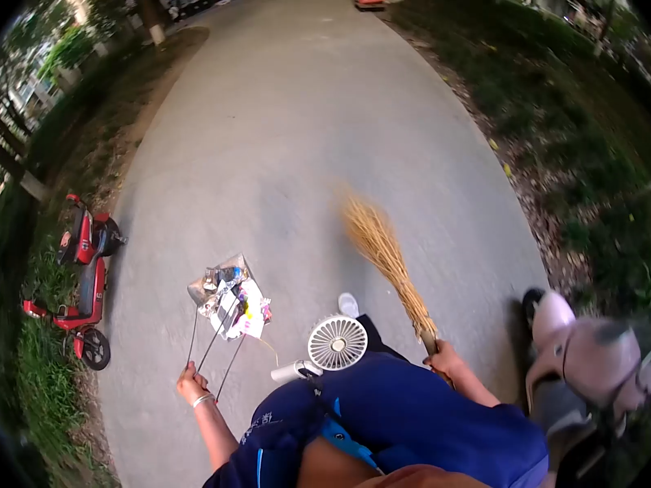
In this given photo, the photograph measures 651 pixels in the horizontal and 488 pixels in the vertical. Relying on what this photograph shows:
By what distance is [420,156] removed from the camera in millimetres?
1637

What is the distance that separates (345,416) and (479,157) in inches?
74.81

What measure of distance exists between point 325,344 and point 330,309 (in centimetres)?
106.4

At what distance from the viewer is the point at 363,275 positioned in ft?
4.40

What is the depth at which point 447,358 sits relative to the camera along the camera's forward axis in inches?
18.65

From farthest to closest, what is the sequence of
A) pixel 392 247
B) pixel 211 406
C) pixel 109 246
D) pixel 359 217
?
pixel 109 246 > pixel 359 217 > pixel 392 247 > pixel 211 406

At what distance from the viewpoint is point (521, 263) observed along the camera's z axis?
1247 millimetres

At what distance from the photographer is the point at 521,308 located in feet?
3.89

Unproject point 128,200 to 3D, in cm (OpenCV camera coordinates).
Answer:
(-207.4, -45.8, 201.2)

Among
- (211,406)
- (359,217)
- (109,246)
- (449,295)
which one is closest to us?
(211,406)

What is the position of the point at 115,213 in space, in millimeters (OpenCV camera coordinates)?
(-2270, -328, 1998)

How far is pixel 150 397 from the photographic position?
115.9 centimetres

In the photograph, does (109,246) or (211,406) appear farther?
(109,246)

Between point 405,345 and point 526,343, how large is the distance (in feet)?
2.61

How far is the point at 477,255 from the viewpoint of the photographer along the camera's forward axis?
51.98 inches

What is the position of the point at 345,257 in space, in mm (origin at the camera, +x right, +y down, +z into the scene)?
(110, 74, 1414)

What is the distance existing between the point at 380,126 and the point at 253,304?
1687 millimetres

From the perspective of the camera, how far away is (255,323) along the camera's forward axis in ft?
2.87

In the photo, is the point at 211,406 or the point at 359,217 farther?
the point at 359,217

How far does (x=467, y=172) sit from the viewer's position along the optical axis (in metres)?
1.50

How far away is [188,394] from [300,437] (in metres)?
0.36

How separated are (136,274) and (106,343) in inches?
26.63

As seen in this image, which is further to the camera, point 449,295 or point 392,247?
point 449,295
